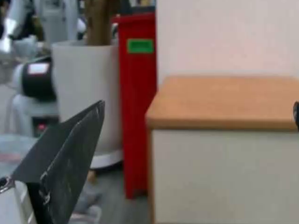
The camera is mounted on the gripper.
(1) If I'm looking through this camera, how far away is point (243,66)?
Solution: 57.8cm
(2) How far from the camera would you say point (292,199) is?
Solution: 32.7cm
(3) In this picture, how far from the camera is point (292,160)?
Solution: 31.4cm
(4) Point (129,221) — depth?
Solution: 78.4cm
